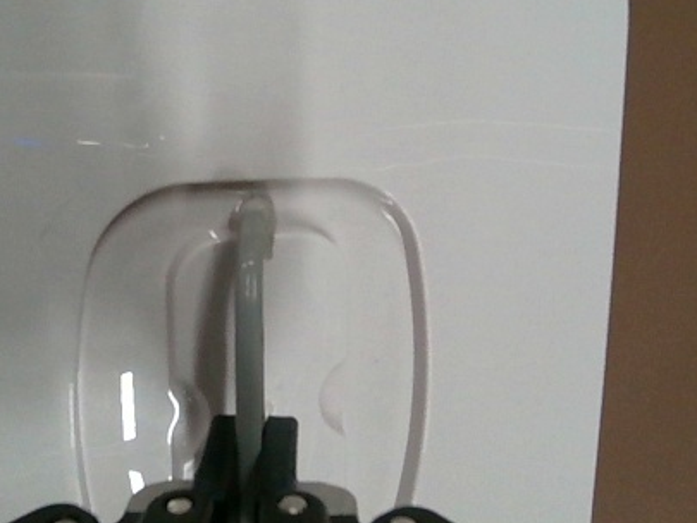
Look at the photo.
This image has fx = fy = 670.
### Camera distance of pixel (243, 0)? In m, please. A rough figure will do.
Somewhere near 0.19 m.

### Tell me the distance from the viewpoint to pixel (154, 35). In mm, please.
About 186 mm.

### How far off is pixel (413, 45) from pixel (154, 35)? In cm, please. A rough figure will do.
Just about 10 cm.

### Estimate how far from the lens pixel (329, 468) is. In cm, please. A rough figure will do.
It's roughly 24 cm from the lens.

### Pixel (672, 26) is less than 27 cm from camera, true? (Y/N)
N

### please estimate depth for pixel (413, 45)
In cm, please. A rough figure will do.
24 cm, roughly.

